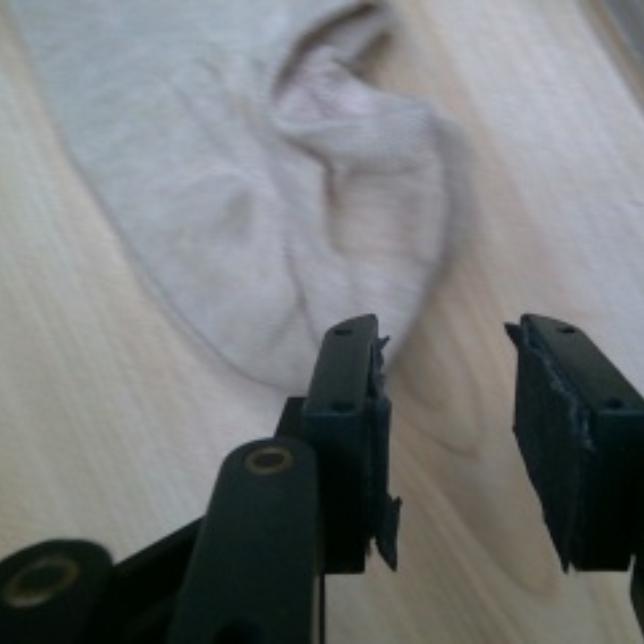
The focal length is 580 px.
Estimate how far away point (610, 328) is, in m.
0.140
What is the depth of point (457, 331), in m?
0.141
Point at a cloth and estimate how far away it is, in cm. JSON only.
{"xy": [272, 173], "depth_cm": 14.5}
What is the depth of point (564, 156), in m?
0.144
